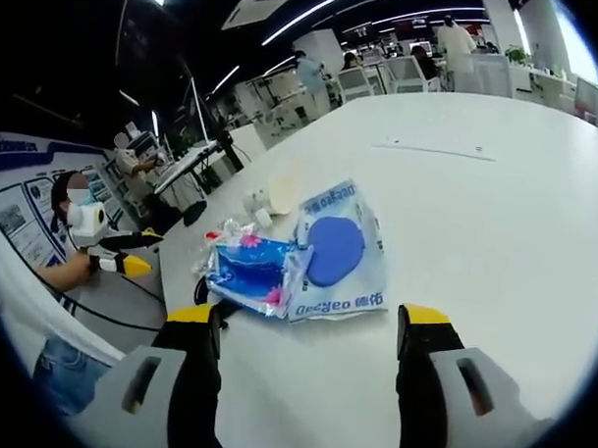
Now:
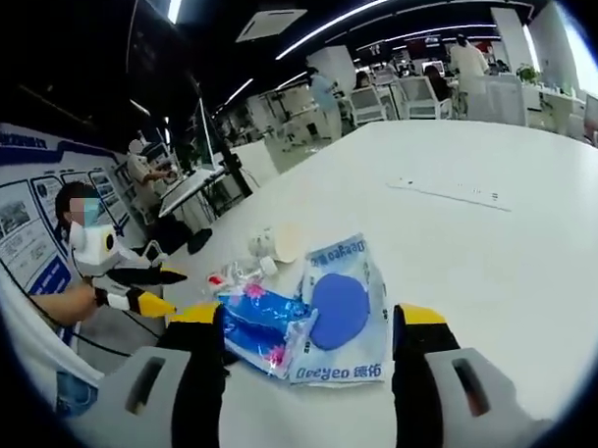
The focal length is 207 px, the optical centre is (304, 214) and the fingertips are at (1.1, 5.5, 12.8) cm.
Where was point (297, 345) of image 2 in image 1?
[295, 280]
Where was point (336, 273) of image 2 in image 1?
[329, 216]
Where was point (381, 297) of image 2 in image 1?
[374, 230]
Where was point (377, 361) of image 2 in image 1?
[378, 290]
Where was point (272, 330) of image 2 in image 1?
[269, 267]
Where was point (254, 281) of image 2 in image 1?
[250, 232]
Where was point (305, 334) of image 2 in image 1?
[302, 271]
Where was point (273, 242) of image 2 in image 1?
[267, 195]
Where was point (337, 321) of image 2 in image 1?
[333, 257]
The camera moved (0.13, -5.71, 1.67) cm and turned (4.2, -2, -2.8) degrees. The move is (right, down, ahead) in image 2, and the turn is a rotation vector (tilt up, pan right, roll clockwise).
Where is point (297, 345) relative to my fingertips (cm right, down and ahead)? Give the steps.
In image 1: (295, 280)
Lens distortion: too large to triangulate
Estimated depth ≈ 19.6 cm
Right of the camera ≈ -0.8 cm
Down from the camera ≈ 14.6 cm
From the fingertips = (right, down, depth) - fingertips = (-0.8, 14.6, 19.6) - (1.1, 5.5, 12.8) = (-1.9, 9.1, 6.8) cm
If I closed now, would that point be between the fingertips? no
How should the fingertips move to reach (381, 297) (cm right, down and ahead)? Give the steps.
In image 1: (374, 230)
Lens distortion: too large to triangulate
Estimated depth ≈ 21.8 cm
Right of the camera ≈ 9.1 cm
Down from the camera ≈ 9.9 cm
From the fingertips = (right, down, depth) - fingertips = (9.1, 9.9, 21.8) - (1.1, 5.5, 12.8) = (8.0, 4.4, 9.0) cm
If I closed now, would that point be between the fingertips? no
